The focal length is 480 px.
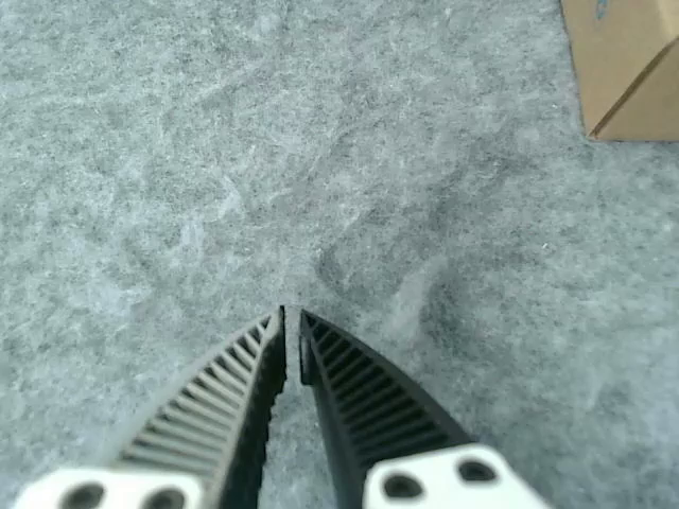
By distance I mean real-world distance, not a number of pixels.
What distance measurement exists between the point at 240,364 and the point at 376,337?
0.175 feet

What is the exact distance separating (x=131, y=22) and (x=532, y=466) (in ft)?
0.716

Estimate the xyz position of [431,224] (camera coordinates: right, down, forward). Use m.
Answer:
(0.032, -0.012, 0.164)

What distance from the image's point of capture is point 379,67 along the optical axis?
0.613 feet

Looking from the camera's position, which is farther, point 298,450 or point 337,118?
point 337,118

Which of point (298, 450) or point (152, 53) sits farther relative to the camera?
point (152, 53)

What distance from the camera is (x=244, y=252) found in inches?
6.36

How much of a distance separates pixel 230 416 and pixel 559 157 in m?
0.143

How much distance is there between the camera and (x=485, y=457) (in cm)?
7.6

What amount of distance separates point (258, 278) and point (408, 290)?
50 mm

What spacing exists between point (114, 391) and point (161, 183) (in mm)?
72

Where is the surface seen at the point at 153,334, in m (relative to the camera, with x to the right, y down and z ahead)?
(-0.059, 0.024, 0.154)

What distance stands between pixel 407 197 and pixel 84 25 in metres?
0.152

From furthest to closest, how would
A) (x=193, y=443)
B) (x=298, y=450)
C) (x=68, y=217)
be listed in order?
(x=68, y=217), (x=298, y=450), (x=193, y=443)

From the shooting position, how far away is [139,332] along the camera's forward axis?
154mm

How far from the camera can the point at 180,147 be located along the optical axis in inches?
6.95

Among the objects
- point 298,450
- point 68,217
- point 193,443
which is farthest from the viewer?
point 68,217

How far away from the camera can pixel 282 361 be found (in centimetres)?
12.5

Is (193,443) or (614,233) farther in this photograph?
(614,233)

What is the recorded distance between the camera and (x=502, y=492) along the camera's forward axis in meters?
0.069

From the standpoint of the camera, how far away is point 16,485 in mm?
142

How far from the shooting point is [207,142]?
0.581 ft

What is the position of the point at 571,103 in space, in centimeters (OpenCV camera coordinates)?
(8.6, -5.8, 17.8)
